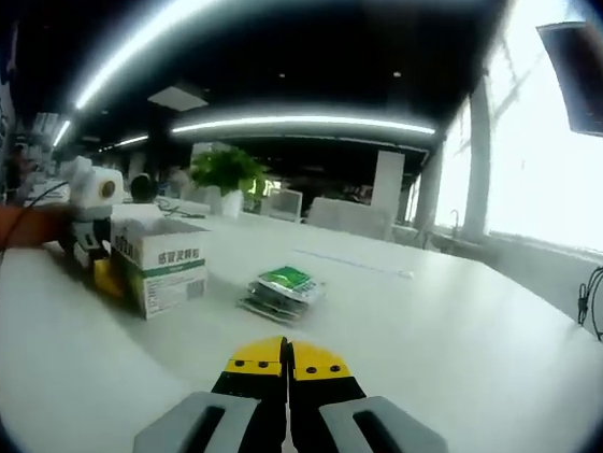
Tell me the distance from the viewpoint to the white table located at x=458, y=340. Use millimetres. Tell me briefly. It's 186 millimeters away.
Tell me how far it is between the point at x=110, y=270 and the white table located at x=458, y=340. Use millimetres. Tell me briefly. My estimate is 375 millimeters.
Give me the depth of the point at x=424, y=282. Use millimetres. Tell me briefly. Roughly 414 millimeters.
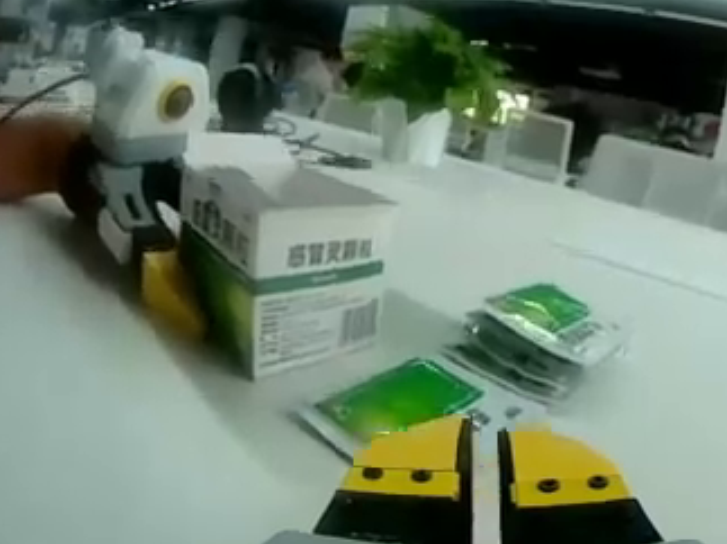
Tell me the distance from the viewpoint to the box located at x=291, y=266. Use millimetres. Tell me briefly. It's 193 millimeters away.
Tell me how far it is between the point at x=669, y=306 and the point at x=455, y=351. Use millimetres. Tell me briefly. My estimate is 236 millimeters.
Give me the depth of the point at x=575, y=527. Use millimetres. Tell me briefly. Roughly 66 millimeters.
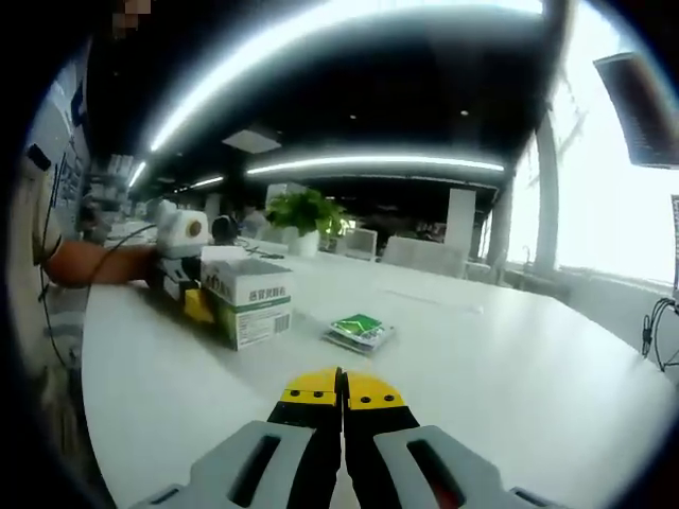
Tell me the distance from the viewpoint to the green-and-white ganmaoling bag located at x=359, y=331. Use millimetres. Tell me briefly. It's 251 millimeters away.
Tell me how far it is between the green-and-white ganmaoling bag located at x=359, y=331 and the point at x=175, y=287. Use millimetres. Tell me briefly. My estimate is 224 millimeters.
Give me the depth of the point at x=362, y=353. Use millimetres. Tell me briefly. Roughly 225 millimeters.
